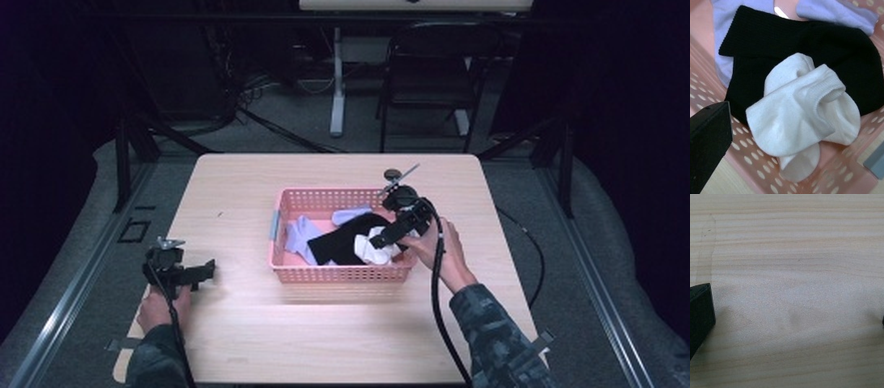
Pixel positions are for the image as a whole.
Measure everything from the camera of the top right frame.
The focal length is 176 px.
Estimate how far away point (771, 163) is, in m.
0.168
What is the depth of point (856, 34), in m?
0.194
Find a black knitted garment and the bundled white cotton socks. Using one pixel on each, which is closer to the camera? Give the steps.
Black knitted garment: at (797, 44), depth ≈ 19.2 cm
Bundled white cotton socks: at (807, 109), depth ≈ 14.7 cm
Comparison: 14.7 < 19.2
Answer: bundled white cotton socks
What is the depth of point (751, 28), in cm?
21.9
